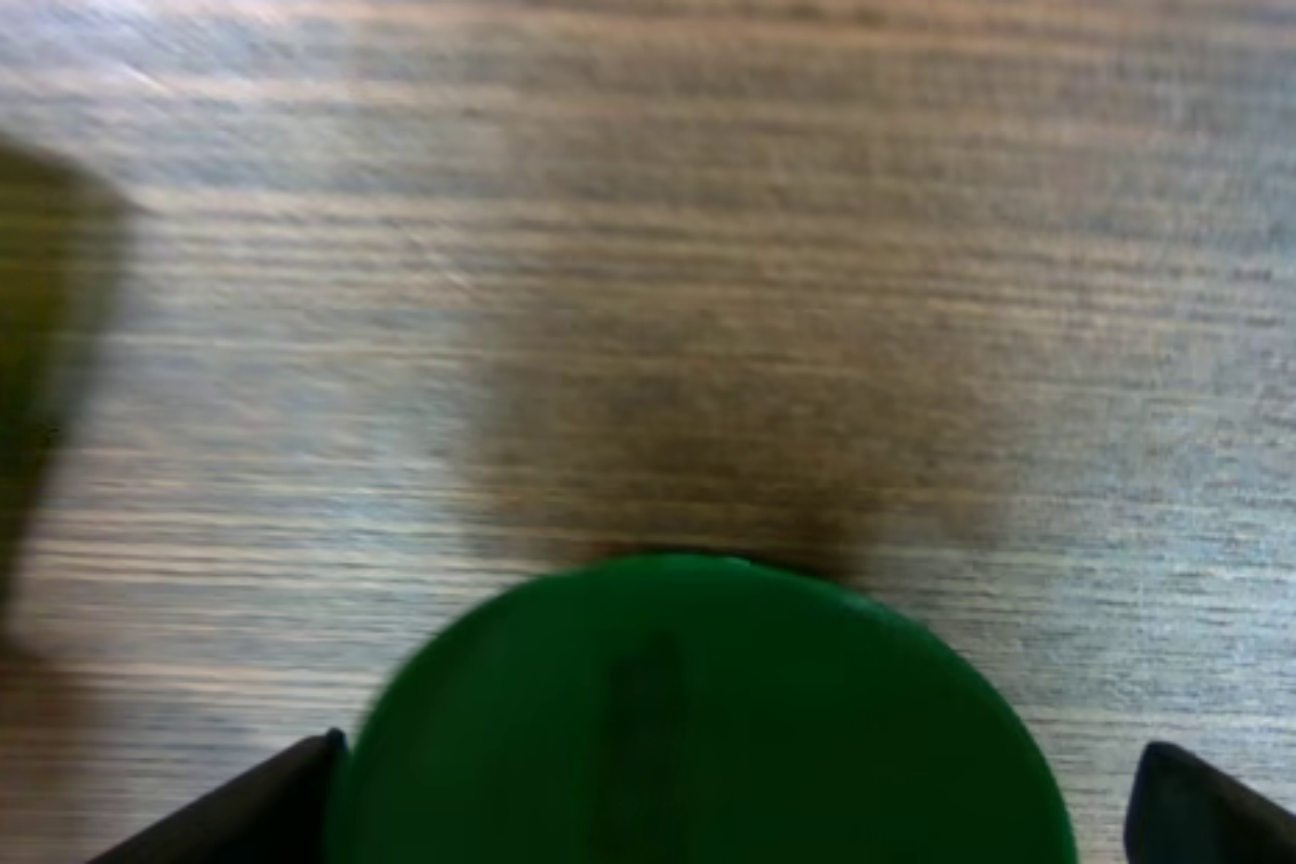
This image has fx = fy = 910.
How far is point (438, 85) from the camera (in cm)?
8.6
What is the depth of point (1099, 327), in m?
0.097
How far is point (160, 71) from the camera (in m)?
0.086
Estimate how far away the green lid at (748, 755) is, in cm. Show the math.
Real span ~ 6.5 cm
Edges: (355, 755), (1040, 755)
Span in the image = 1040 - 355 = 685 px
Depth = focal length * real span / span in the image = 910 * 6.5 / 685 = 8.6 cm
